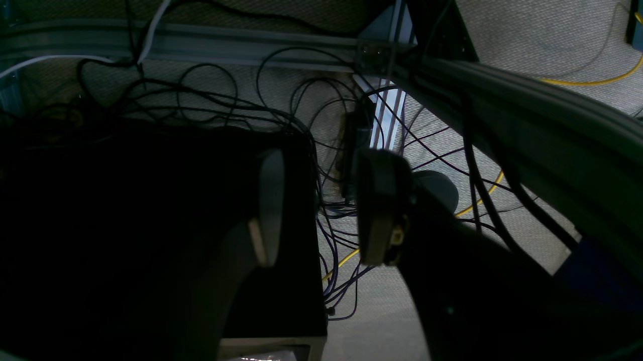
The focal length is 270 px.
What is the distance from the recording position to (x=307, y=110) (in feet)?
2.19

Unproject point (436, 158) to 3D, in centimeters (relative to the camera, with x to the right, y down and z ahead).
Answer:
(29.0, -6.6, 72.4)

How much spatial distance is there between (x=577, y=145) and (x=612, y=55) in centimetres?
81.3

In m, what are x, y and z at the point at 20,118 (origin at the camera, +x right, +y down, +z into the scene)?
(-0.690, -0.147, 0.599)

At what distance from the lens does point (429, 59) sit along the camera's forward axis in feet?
1.33

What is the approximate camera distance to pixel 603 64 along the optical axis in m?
0.70

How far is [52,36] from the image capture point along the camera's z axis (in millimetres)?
513

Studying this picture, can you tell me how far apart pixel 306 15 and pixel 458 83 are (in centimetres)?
39.8

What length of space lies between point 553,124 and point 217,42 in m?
0.57

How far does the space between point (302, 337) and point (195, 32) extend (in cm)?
57.9

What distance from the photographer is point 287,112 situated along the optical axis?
2.186 ft

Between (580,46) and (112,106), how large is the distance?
114.9cm

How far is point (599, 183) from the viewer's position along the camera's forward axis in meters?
0.17

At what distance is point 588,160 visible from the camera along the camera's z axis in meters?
0.18

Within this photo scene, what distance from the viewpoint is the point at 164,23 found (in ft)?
1.78

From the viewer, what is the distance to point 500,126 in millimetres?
258

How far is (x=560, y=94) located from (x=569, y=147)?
6.7 centimetres

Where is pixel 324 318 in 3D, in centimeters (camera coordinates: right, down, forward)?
(-0.2, 14.9, 30.0)
